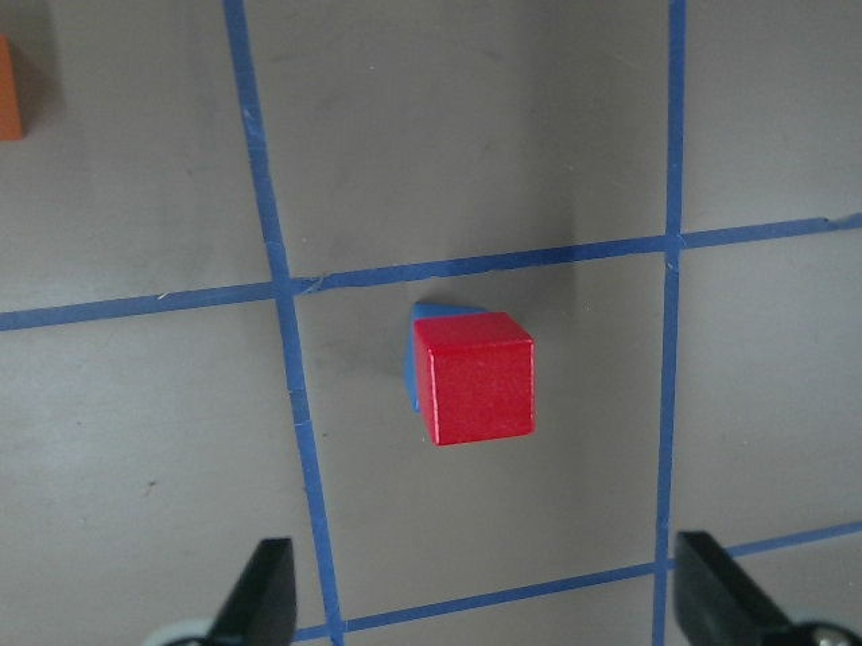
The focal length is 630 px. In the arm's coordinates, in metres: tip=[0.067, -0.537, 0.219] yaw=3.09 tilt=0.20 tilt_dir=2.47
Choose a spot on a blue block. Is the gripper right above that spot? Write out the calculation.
Blue block: at (423, 310)
Where the gripper would land: (394, 339)
Gap right in the image: about 0.017 m
Gap up in the image: about 0.019 m
Image right, in the arm's axes = (cos(yaw), sin(yaw)) = (cos(3.09), sin(3.09)) = (-0.999, 0.052)
Image up, in the arm's axes = (-sin(yaw), cos(yaw)) = (-0.052, -0.999)
Move = gap right * image right + gap up * image up = 0.017 * (-0.999, 0.052) + 0.019 * (-0.052, -0.999) = (-0.018, -0.018) m
Goal = tip + move = (0.067, -0.537) + (-0.018, -0.018) = (0.049, -0.555) m
Length of the move = sqrt((-0.018)^2 + (-0.018)^2) = 0.025 m
Lined up (within 0.02 m)? 0.025 >= 0.02, so no
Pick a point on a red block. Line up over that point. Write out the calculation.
Red block: at (474, 357)
Where the gripper would land: (394, 339)
Gap right in the image: about 0.027 m
Gap up in the image: about 0.014 m (measured in the arm's xy plane; from this camera angle, the point appears below the landing spot)
Image right, in the arm's axes = (cos(yaw), sin(yaw)) = (cos(3.09), sin(3.09)) = (-0.999, 0.052)
Image up, in the arm's axes = (-sin(yaw), cos(yaw)) = (-0.052, -0.999)
Move = gap right * image right + gap up * image up = 0.027 * (-0.999, 0.052) + 0.014 * (-0.052, -0.999) = (-0.028, -0.013) m
Goal = tip + move = (0.067, -0.537) + (-0.028, -0.013) = (0.039, -0.550) m
Length of the move = sqrt((-0.028)^2 + (-0.013)^2) = 0.031 m
Lined up before the move (within 0.02 m)? 0.031 >= 0.02, so no
